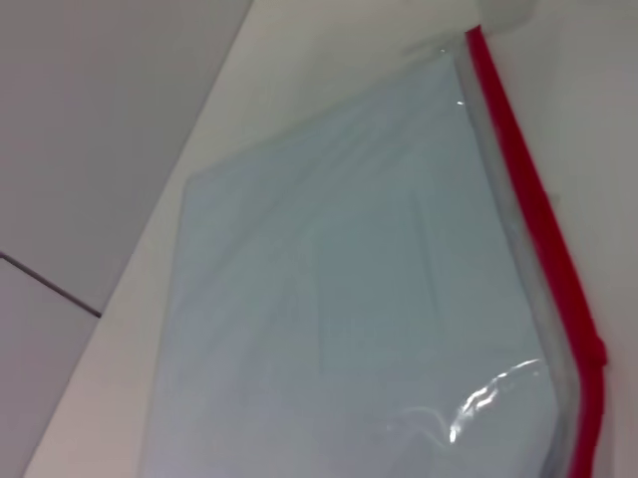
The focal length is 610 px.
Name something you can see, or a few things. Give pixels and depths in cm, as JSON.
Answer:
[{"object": "zipper", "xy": [538, 209], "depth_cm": 29.2}, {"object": "bag", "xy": [349, 300], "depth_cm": 32.4}]

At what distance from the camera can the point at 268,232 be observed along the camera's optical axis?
15.64 inches

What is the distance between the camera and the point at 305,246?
1.212ft

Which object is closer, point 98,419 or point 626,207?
point 626,207

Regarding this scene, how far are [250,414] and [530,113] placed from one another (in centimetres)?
22.1

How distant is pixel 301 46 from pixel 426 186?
0.24 meters

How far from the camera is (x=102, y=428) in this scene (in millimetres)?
377

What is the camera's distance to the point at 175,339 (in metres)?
0.39

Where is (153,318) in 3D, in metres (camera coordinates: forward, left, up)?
(0.415, 0.108, -0.052)

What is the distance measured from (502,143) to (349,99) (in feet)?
0.47

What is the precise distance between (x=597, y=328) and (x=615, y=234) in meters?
0.05

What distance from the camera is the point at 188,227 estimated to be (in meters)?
0.46

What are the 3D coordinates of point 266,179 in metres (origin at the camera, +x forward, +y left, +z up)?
(0.435, 0.033, 0.045)

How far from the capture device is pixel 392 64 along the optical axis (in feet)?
1.43

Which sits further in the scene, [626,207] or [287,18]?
[287,18]

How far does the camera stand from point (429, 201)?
0.33 meters

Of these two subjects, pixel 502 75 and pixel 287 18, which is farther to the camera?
pixel 287 18

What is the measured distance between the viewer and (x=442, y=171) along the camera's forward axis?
13.47 inches
